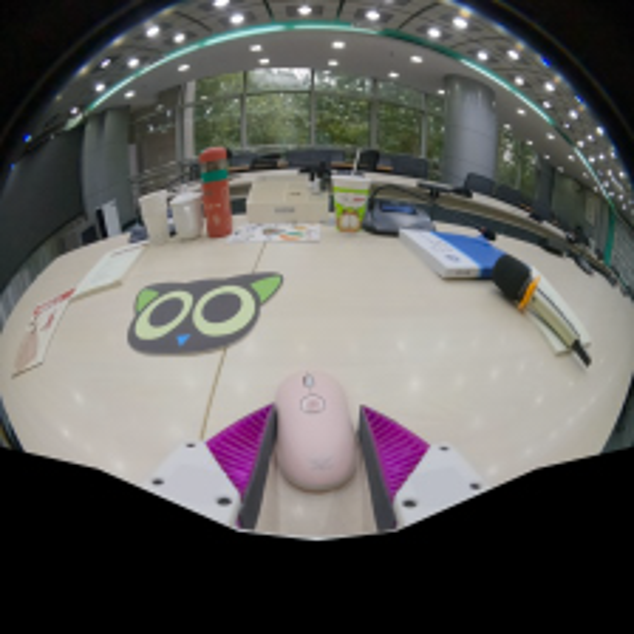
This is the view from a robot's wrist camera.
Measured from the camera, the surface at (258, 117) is 141.5 inches away.
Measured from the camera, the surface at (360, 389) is 8.8 inches away.
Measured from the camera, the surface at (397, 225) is 21.8 inches away.
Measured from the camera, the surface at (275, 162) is 91.4 inches away.
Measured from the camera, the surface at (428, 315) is 12.3 inches away.
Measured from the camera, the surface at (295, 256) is 17.7 inches away.
